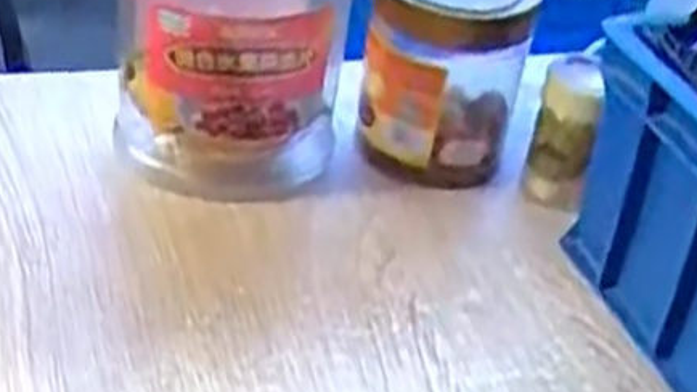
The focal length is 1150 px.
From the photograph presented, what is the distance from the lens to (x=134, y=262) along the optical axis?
21.61 inches

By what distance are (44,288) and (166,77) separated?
121mm

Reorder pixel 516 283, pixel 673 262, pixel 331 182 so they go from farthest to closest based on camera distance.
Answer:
pixel 331 182 > pixel 516 283 > pixel 673 262

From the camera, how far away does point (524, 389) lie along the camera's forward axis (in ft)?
1.66

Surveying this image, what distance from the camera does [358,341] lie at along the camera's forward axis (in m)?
0.52

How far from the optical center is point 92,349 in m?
0.50

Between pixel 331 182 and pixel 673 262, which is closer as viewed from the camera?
pixel 673 262

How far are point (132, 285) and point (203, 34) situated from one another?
0.403 feet

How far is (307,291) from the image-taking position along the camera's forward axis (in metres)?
0.55

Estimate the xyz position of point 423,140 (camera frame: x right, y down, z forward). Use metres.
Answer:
(0.039, -0.029, 0.614)

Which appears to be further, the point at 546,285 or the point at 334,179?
the point at 334,179

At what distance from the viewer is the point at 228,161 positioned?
1.947ft

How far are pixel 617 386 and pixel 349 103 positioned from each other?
9.31 inches

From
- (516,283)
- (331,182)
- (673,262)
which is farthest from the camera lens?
(331,182)

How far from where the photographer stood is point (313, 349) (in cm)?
51.4

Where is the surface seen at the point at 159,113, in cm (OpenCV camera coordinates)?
(-9.5, -4.2, 57.8)

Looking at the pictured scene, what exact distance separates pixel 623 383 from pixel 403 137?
0.17 metres

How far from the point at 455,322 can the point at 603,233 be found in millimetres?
84

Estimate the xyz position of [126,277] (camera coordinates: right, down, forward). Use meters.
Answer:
(-0.105, 0.038, 0.540)

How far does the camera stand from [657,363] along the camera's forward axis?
1.732 ft

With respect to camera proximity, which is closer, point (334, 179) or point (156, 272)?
point (156, 272)

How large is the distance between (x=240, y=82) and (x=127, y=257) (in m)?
0.10

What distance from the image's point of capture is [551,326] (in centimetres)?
53.6
